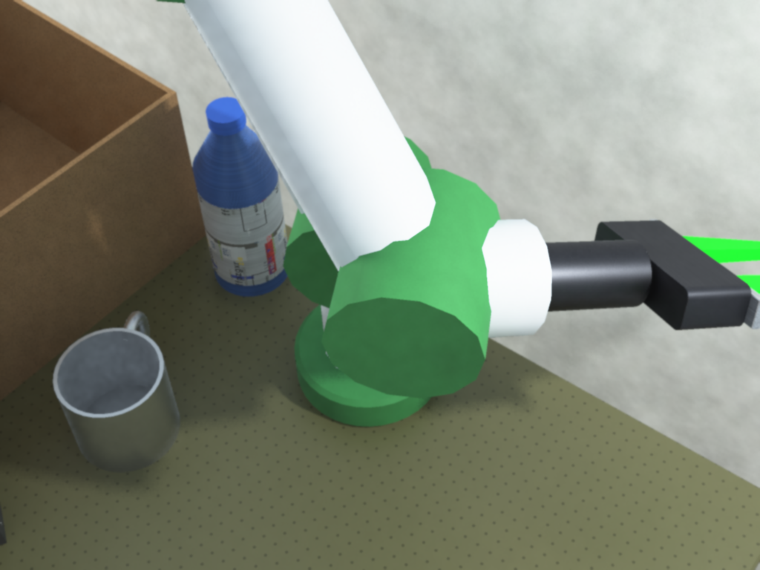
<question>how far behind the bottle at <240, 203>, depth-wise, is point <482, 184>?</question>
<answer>25.6cm.</answer>
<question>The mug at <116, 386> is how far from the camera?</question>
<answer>94.2cm.</answer>
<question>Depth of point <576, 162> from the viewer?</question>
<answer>106.8cm.</answer>
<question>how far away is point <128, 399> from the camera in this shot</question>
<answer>93.7cm.</answer>
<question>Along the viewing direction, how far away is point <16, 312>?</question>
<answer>90.7cm.</answer>
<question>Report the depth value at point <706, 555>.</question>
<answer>83.9cm.</answer>
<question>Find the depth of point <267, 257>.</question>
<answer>97.8cm.</answer>
